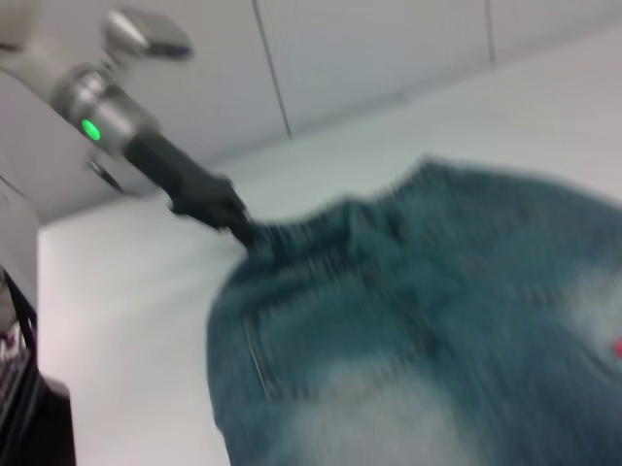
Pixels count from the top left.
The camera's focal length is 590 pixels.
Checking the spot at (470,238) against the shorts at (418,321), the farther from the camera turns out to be the spot at (470,238).
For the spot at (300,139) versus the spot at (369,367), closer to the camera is the spot at (369,367).
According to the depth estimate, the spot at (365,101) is 957mm from the camera.
